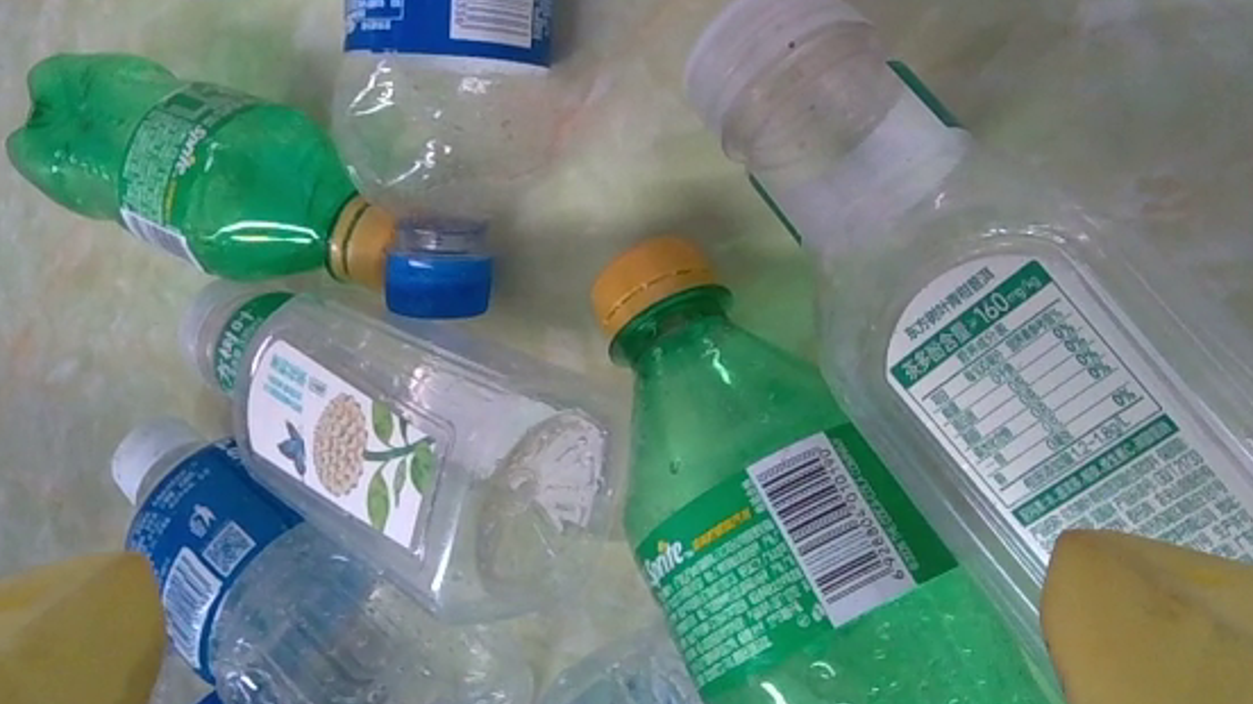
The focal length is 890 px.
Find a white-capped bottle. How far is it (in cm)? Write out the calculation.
Pixel: (1043, 384)
Edge pixels: (852, 417), (1098, 218)
Span in pixels = √((1098 − 852)² + (417 − 218)²) = 316 px
Physical span ≈ 5.1 cm
Distance from the camera = focal length × physical span ÷ span in pixels = 890 × 5.1 ÷ 316 = 14.4 cm
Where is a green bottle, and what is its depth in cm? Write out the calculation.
Pixel: (225, 180)
Edge pixels: (179, 255), (235, 91)
Span in pixels = √((235 − 179)² + (255 − 91)²) = 173 px
Physical span ≈ 5.6 cm
Distance from the camera = focal length × physical span ÷ span in pixels = 890 × 5.6 ÷ 173 = 28.8 cm
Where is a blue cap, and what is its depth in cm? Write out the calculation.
Pixel: (427, 285)
Edge pixels: (386, 284), (490, 287)
Span in pixels = √((490 − 386)² + (287 − 284)²) = 104 px
Physical span ≈ 2.9 cm
Distance from the camera = focal length × physical span ÷ span in pixels = 890 × 2.9 ÷ 104 = 24.8 cm
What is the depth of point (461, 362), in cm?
21.3
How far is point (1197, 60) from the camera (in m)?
0.176
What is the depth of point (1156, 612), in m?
0.074
